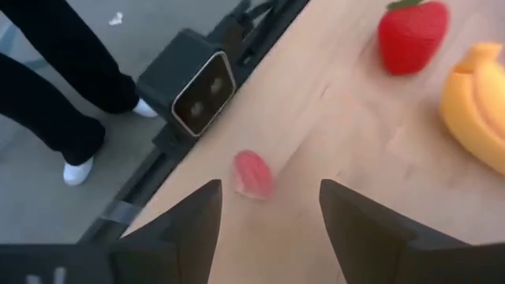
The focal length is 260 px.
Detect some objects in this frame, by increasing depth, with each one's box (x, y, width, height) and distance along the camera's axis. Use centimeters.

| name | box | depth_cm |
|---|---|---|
| black camera | [137, 29, 100, 108] | 12.7 |
| yellow toy banana | [441, 43, 64, 131] | 13.8 |
| red toy strawberry | [378, 0, 72, 75] | 15.5 |
| small pink object | [234, 150, 41, 50] | 16.1 |

